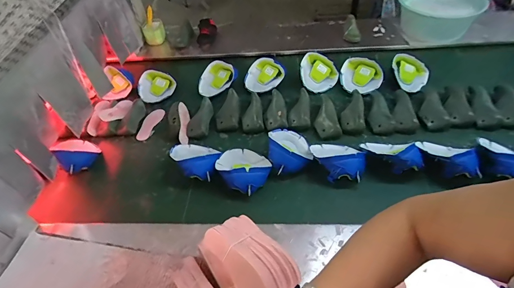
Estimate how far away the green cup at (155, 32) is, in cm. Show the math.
Endpoints: (154, 18), (154, 45)
Physical size ≈ 12.2 cm
Size in pixels = 45 - 18 = 27 px
Focal length ≈ 310 px
Distance from the camera = focal length × physical size / size in pixels = 310 × 12.2 / 27 = 140.1 cm
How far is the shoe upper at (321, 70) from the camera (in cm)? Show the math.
Endpoints: (317, 52), (317, 93)
Physical size ≈ 15.0 cm
Size in pixels = 93 - 52 = 41 px
Distance from the camera = focal length × physical size / size in pixels = 310 × 15.0 / 41 = 113.4 cm
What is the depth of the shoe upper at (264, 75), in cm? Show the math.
Endpoints: (245, 75), (285, 74)
Physical size ≈ 14.5 cm
Size in pixels = √((285 - 245)² + (75 - 74)²) = 40 px
Distance from the camera = focal length × physical size / size in pixels = 310 × 14.5 / 40 = 112.4 cm
